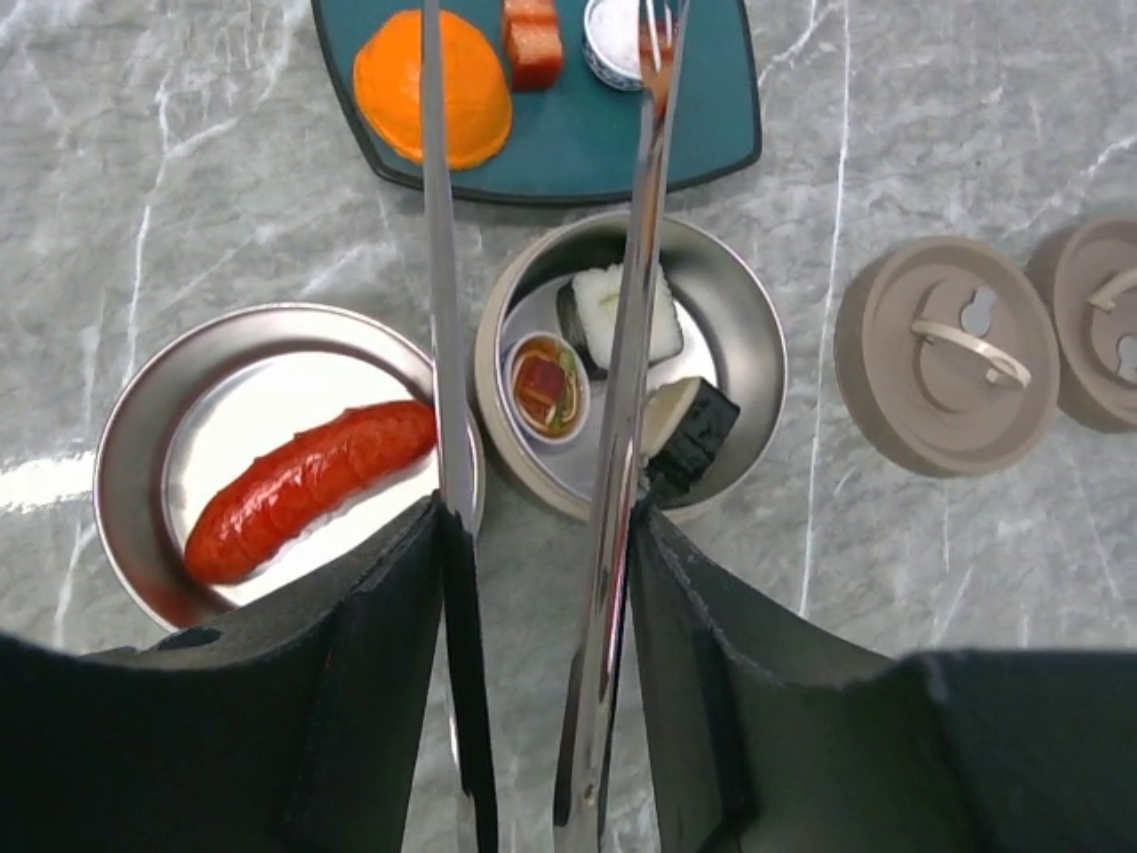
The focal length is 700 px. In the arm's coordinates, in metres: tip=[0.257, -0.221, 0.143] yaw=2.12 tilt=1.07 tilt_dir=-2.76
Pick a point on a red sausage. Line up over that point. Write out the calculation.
Red sausage: pixel (302, 480)
Spot straight below the gripper: (455, 526)
Offset right in the picture ≈ -0.055 m
Offset up in the picture ≈ 0.014 m
Picture right, in the arm's axes = (cos(yaw), sin(yaw)) = (cos(2.12), sin(2.12)) = (-0.522, 0.853)
Picture up, in the arm's axes = (-sin(yaw), cos(yaw)) = (-0.853, -0.522)
Move = offset right × picture right + offset up × picture up = -0.055 × (-0.522, 0.853) + 0.014 × (-0.853, -0.522) = (0.017, -0.054) m
Goal = tip + move = (0.257, -0.221) + (0.017, -0.054) = (0.274, -0.275) m
Distance to move = √(0.017² + (-0.054)²) = 0.057 m
Lined up already (within 0.02 m)? 0.057 ≥ 0.02, so no
